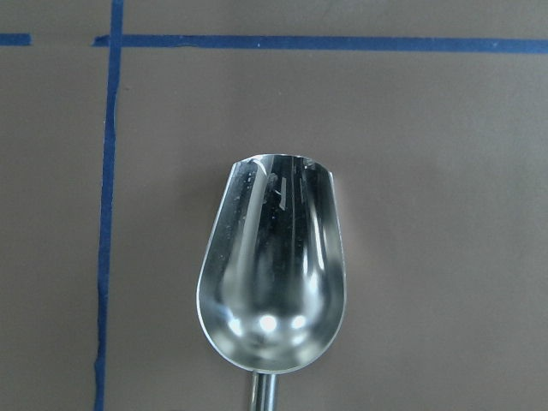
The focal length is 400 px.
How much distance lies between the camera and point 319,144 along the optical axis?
0.972 feet

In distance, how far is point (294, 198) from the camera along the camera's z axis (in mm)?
269

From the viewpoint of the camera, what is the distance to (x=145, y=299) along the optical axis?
31.2cm

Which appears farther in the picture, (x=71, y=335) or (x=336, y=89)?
(x=71, y=335)

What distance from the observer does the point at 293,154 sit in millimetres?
298

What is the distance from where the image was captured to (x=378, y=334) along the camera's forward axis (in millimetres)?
295

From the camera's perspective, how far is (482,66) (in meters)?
0.284

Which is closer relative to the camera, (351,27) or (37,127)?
(351,27)

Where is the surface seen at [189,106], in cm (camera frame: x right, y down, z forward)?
(-6.6, -7.5, 30.6)

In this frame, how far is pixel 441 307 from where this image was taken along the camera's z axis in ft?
0.953

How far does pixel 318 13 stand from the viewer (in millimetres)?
295

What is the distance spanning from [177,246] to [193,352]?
8.4 centimetres

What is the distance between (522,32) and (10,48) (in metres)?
0.393

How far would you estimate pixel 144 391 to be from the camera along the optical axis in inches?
12.31

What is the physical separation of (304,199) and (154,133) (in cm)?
13.1

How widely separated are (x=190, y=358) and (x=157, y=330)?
34mm

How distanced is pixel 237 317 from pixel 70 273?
6.07 inches

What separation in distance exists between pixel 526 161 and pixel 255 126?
0.197 metres

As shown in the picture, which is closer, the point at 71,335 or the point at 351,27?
the point at 351,27

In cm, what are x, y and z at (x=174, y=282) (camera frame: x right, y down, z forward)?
(-7.9, 6.2, 31.0)

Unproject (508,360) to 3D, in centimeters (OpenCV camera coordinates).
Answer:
(16.9, 11.4, 28.7)
